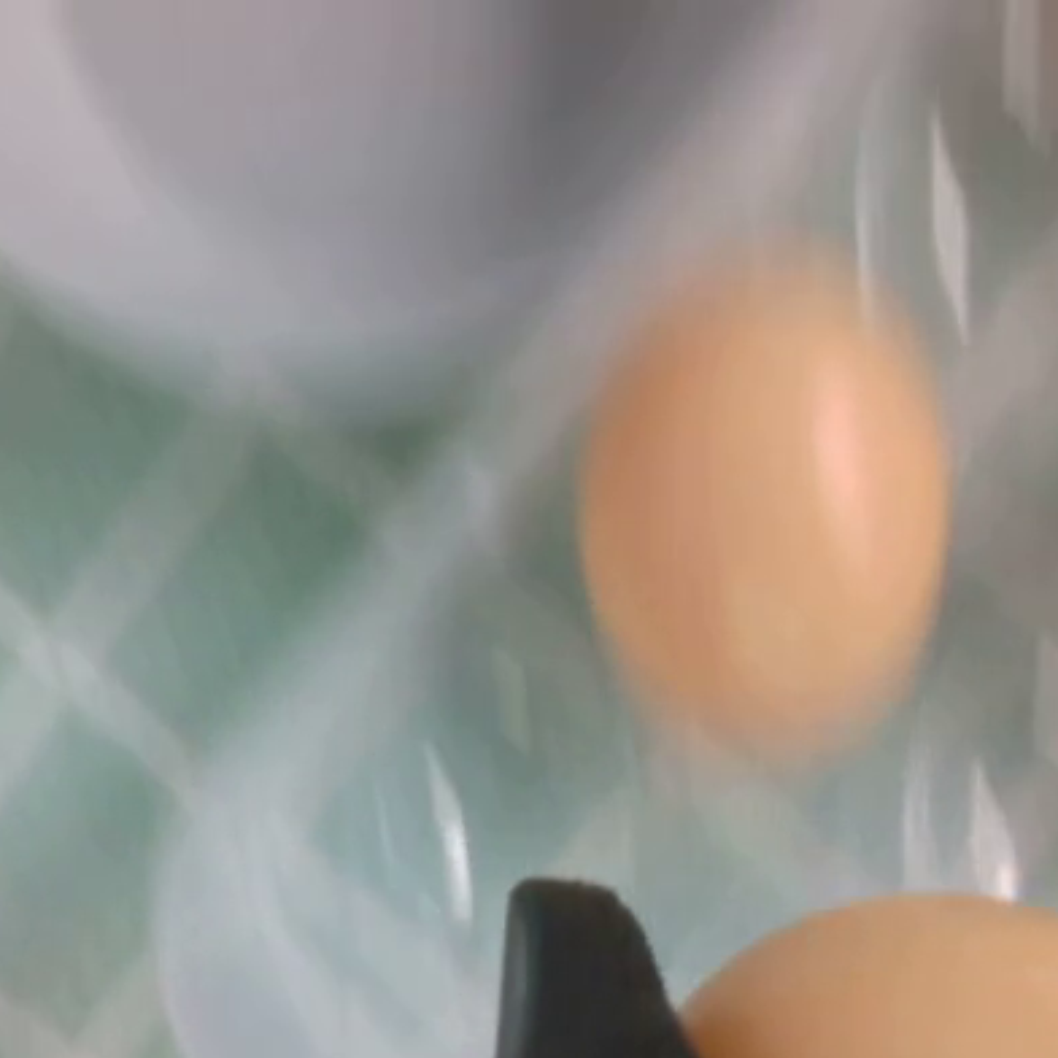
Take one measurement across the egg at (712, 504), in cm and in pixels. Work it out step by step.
Actual span ≈ 4.6 cm
Opposite edges: (581, 504), (948, 504)
Span in the image = 948 - 581 = 367 px
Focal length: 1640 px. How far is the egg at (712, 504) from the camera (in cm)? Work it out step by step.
Depth = focal length · actual span / span in the image = 1640 · 4.6 / 367 = 20.6 cm
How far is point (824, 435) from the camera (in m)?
0.20
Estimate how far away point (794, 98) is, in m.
0.24
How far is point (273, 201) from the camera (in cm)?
24.8
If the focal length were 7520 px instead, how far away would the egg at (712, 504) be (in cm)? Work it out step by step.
Depth = focal length · actual span / span in the image = 7520 · 4.6 / 367 = 94.3 cm
